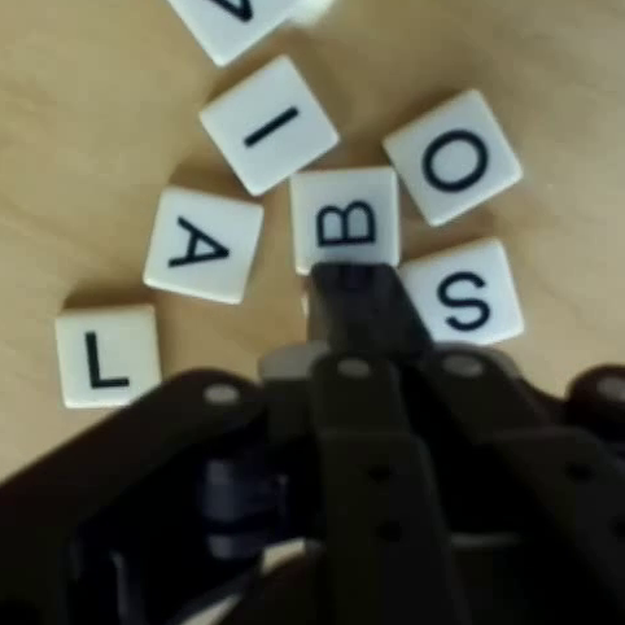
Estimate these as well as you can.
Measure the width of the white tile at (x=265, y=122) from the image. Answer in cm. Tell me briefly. The breadth of the white tile at (x=265, y=122) is about 1.9 cm.
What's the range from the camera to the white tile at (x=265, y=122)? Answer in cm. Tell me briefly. Seen from the camera, the white tile at (x=265, y=122) lies at a depth of 16.6 cm.
